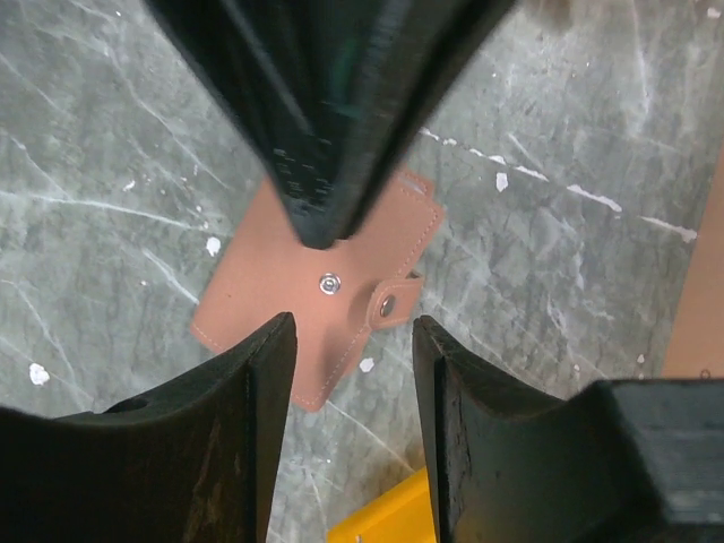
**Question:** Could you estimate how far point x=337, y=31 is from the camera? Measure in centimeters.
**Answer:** The camera sees point x=337, y=31 at a depth of 8.5 centimeters.

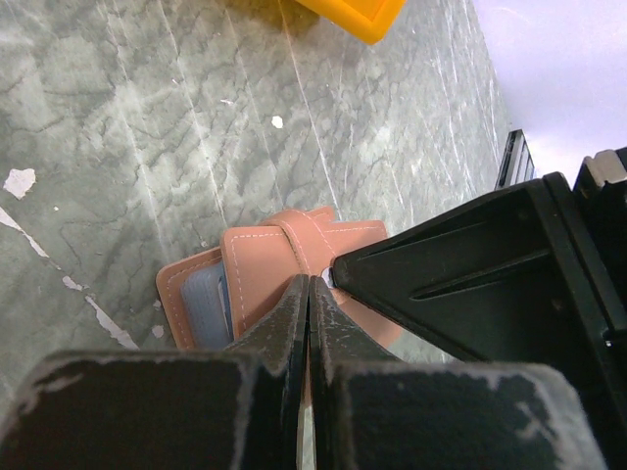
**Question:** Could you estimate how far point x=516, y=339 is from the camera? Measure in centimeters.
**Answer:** The camera sees point x=516, y=339 at a depth of 11.9 centimeters.

